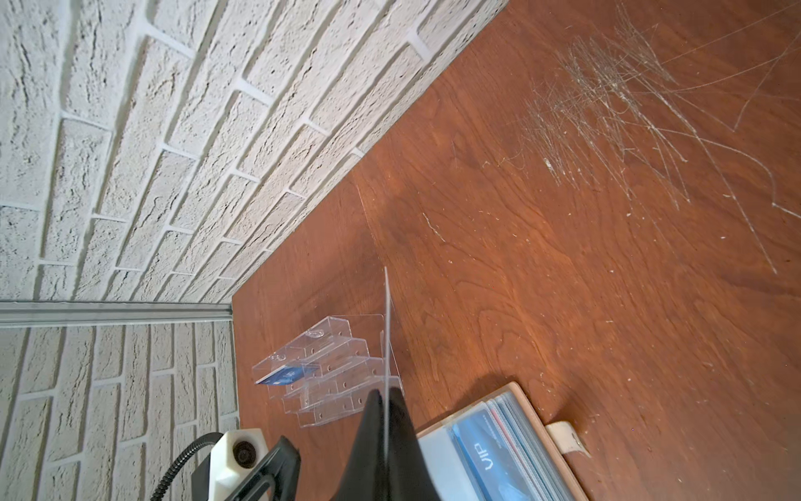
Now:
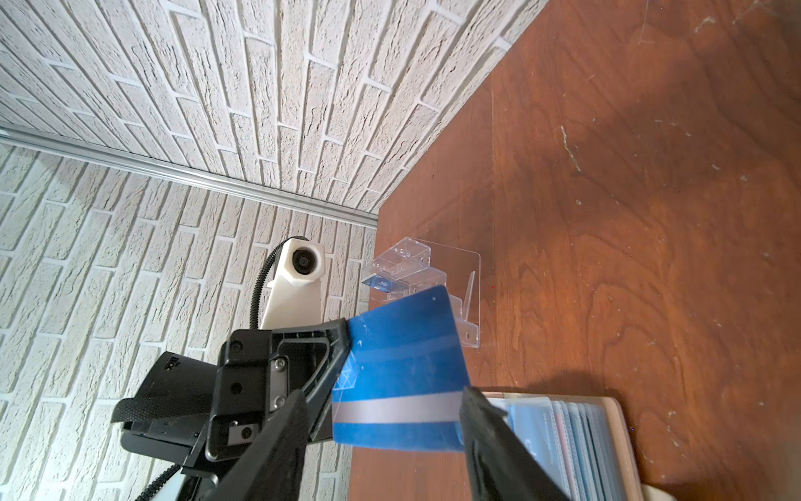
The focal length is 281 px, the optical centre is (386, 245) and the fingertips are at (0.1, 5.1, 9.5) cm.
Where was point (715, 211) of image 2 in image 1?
[522, 257]
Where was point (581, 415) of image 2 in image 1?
[505, 401]
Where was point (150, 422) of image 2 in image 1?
out of view
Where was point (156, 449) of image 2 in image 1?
out of view
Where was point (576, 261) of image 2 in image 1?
[461, 301]
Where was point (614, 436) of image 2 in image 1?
[523, 405]
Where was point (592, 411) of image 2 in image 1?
[508, 396]
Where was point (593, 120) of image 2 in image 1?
[443, 209]
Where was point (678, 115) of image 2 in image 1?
[489, 209]
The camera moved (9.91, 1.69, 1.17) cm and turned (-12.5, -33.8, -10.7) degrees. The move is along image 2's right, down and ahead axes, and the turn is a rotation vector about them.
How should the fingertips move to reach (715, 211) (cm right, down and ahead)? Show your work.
Same point in image 1: (522, 257)
Lens distortion: small
With the camera's turn undone = (522, 257) rotated by (12.5, 33.8, 10.7) degrees = (863, 248)
Parallax in x = 863 - 715 = 148 px
Pixels from centre = 863 - 386 = 477 px
Depth = (focal length × move right - pixels from centre × move ahead) / parallax = (281 × 9.91 - 477 × 1.17) / 148 = (2784.71 - 558.09) / 148 = 2226.62 / 148 = 15.0 cm
Right of the camera = (x - centre x) × depth / focal length = (715 - 386) × 15.0 / 281 = 17.6 cm
Down from the camera = (y - centre y) × depth / focal length = (211 - 245) × 15.0 / 281 = -1.8 cm
From the fingertips = (right, down, depth) - fingertips = (17.6, -1.8, 15.0) - (0.1, 5.1, 9.5) = (17.5, -6.9, 5.5) cm
Is that point where the fingertips would close? no
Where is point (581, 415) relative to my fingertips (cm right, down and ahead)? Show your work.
Same point in image 1: (505, 401)
Lens distortion: small
With the camera's turn undone = (505, 401) rotated by (12.5, 33.8, 10.7) degrees = (715, 432)
Parallax in x = 715 - 581 = 134 px
Pixels from centre = 715 - 386 = 329 px
Depth = (focal length × move right - pixels from centre × move ahead) / parallax = (281 × 9.91 - 329 × 1.17) / 134 = (2784.71 - 384.93) / 134 = 2399.78 / 134 = 17.9 cm
Right of the camera ≈ 12.5 cm
Down from the camera ≈ 10.1 cm
From the fingertips = (right, down, depth) - fingertips = (12.5, 10.1, 17.9) - (0.1, 5.1, 9.5) = (12.4, 5.0, 8.4) cm
Is that point where the fingertips would close? no
